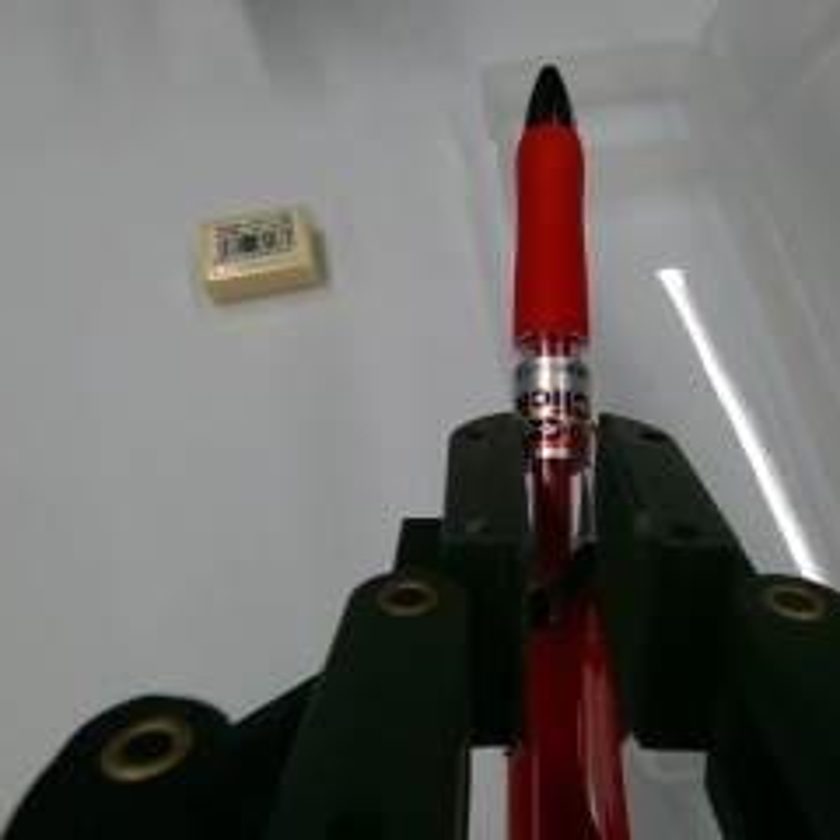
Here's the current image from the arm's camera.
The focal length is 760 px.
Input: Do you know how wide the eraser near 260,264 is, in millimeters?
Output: The width across the eraser near 260,264 works out to 32 millimeters.
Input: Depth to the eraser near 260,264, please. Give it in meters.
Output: The camera sees the eraser near 260,264 at a depth of 0.220 meters.
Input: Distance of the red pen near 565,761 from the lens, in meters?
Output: From the viewpoint of this photo, the red pen near 565,761 is 0.080 meters away.
